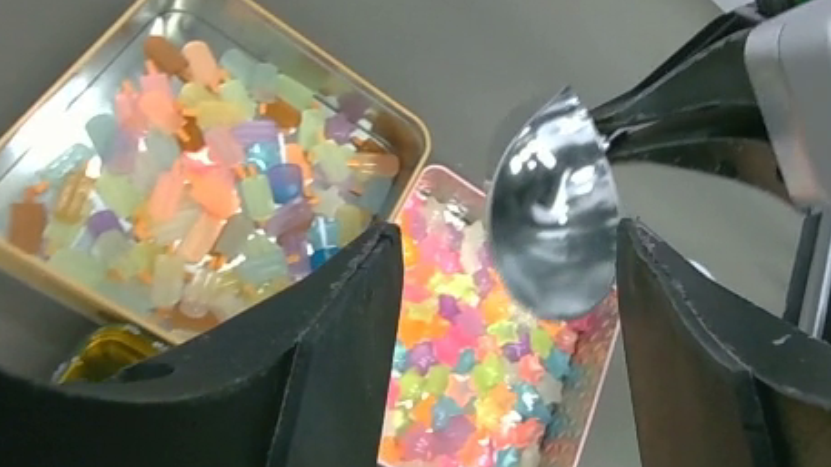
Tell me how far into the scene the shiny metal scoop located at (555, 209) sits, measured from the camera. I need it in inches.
~9.5 in
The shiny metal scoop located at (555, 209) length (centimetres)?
~7.5 cm
